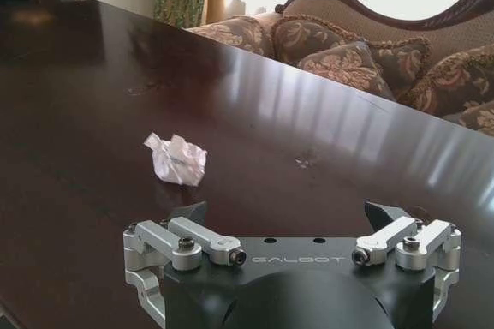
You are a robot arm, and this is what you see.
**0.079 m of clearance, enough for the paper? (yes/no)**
Yes.

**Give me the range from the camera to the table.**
0.373 m.

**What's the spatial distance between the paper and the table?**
0.181 m.

